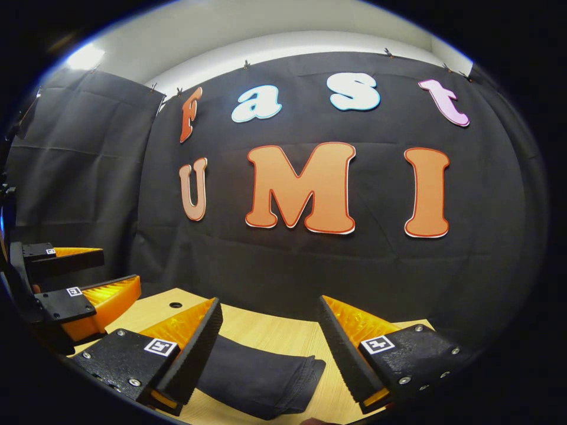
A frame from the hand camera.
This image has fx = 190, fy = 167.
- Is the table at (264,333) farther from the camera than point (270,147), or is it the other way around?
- Point (270,147), by depth.
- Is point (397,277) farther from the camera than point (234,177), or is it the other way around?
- Point (234,177), by depth.
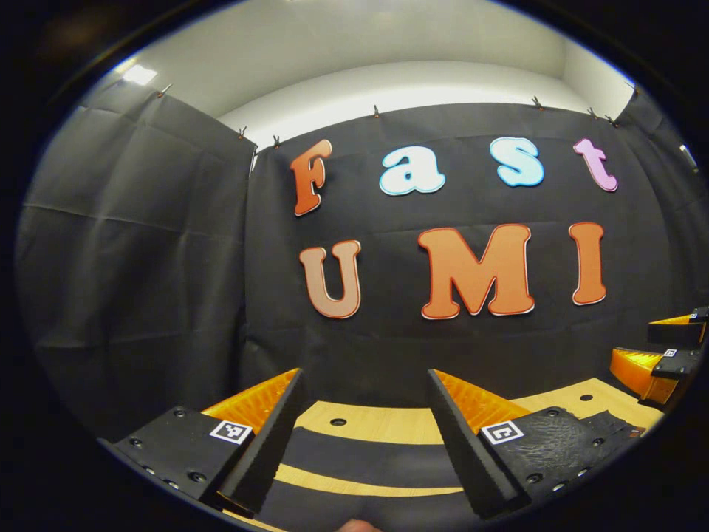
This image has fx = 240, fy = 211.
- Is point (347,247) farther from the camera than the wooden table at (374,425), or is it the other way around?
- Point (347,247), by depth.
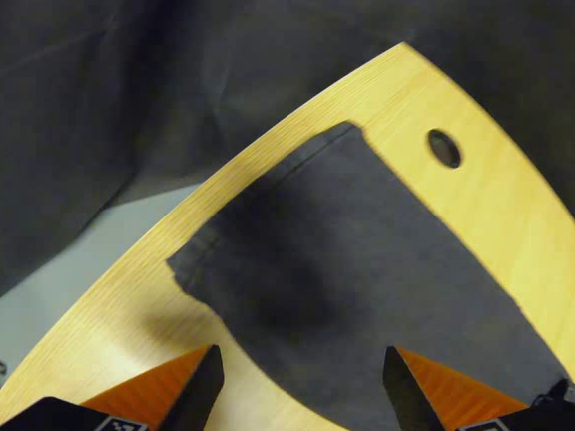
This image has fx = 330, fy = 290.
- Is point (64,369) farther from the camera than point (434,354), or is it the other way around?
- Point (434,354), by depth.
